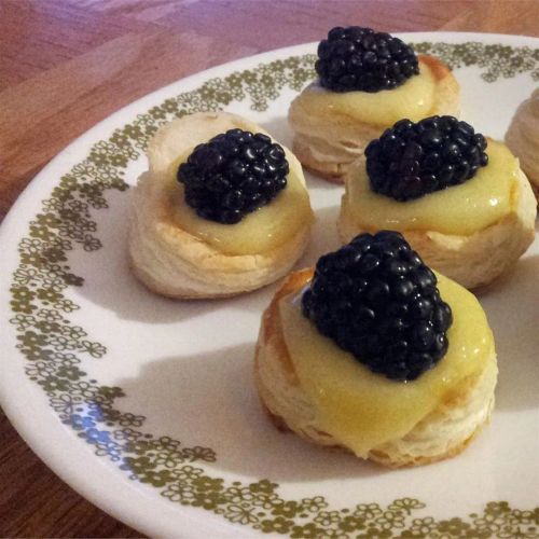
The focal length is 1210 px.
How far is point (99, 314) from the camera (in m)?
0.272
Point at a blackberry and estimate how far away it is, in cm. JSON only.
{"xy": [381, 305], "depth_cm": 22.6}
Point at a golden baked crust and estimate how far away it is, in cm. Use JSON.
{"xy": [392, 453], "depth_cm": 23.0}
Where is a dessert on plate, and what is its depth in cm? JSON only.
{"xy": [377, 356], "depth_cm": 22.7}
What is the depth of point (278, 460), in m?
0.236
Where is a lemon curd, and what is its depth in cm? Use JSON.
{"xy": [376, 395], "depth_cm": 22.6}
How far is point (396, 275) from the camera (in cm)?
22.7
